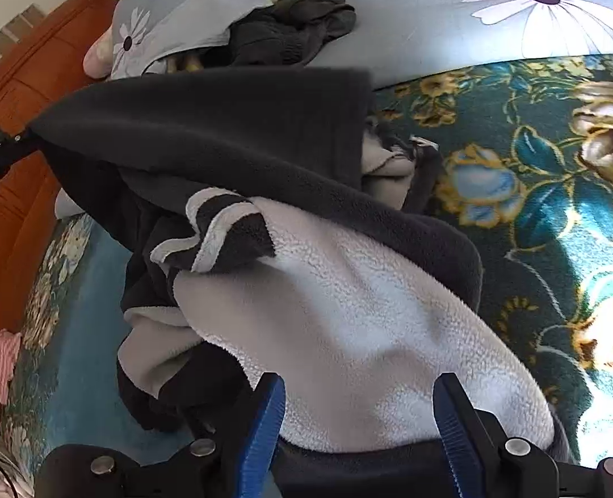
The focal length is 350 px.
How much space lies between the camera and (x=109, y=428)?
324mm

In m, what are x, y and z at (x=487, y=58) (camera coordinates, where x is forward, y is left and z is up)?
(0.264, -0.161, 0.188)

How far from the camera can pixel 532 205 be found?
18.3 centimetres

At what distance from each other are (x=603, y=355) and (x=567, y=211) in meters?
0.091

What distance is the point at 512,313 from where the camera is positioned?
0.162m

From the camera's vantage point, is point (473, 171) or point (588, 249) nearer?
point (588, 249)

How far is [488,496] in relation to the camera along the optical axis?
0.050 metres

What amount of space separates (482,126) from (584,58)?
0.495ft

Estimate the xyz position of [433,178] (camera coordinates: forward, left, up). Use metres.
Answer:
(0.230, -0.087, 0.051)

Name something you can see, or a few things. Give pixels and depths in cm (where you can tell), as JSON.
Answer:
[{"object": "floral bed sheet", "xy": [539, 218], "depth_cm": 17.7}, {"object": "striped cuff", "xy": [217, 236]}, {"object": "dark fleece", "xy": [221, 128]}]

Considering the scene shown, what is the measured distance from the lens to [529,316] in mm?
156

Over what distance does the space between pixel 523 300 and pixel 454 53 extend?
0.830 ft

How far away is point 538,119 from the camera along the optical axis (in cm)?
21.1

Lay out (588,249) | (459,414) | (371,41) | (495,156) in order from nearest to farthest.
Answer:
(459,414)
(588,249)
(495,156)
(371,41)

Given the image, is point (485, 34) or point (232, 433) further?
point (485, 34)

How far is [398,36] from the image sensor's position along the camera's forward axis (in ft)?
1.039

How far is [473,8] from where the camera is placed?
0.269 meters

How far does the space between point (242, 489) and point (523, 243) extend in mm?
191
